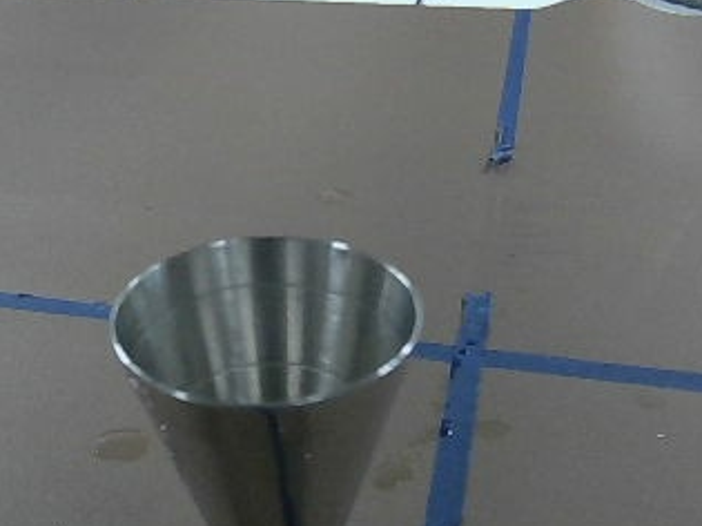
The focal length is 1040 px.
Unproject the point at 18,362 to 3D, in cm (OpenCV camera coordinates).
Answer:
(-11.4, 3.4, 34.5)

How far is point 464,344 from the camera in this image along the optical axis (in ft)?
1.180

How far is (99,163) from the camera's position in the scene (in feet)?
1.599

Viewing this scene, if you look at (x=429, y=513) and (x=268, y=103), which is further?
(x=268, y=103)

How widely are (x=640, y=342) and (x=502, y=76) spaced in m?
0.261

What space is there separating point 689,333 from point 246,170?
8.26 inches

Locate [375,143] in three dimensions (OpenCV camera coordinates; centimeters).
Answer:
(1.2, -5.8, 50.9)

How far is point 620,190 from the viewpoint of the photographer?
46.6 centimetres

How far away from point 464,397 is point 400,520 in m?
0.060

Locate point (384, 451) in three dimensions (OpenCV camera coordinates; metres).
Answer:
(0.010, 0.056, 0.310)

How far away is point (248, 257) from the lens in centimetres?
18.3

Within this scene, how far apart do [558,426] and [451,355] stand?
47 millimetres

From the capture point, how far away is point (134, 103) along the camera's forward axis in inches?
21.90

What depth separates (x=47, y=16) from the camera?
0.695 metres

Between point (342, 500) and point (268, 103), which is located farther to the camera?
point (268, 103)

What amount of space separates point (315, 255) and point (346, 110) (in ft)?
1.220

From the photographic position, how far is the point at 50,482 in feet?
0.963

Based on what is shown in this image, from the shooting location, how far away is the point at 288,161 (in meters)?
0.490

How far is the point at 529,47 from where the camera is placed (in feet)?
2.064

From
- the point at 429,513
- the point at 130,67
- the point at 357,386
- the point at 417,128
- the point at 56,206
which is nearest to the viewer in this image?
the point at 357,386

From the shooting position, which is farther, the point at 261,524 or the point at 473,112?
the point at 473,112

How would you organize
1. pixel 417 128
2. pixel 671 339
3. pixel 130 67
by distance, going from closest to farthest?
pixel 671 339 → pixel 417 128 → pixel 130 67

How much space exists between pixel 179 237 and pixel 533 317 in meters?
0.147
